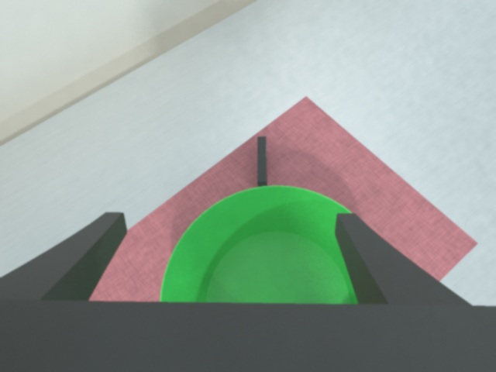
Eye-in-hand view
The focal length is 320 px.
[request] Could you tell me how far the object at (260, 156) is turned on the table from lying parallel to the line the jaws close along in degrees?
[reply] 90°
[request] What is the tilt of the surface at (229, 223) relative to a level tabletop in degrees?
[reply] 75°
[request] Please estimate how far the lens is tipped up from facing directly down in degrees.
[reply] 24°
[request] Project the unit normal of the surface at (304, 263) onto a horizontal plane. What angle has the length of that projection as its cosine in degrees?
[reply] 90°
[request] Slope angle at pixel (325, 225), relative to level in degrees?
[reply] 75°
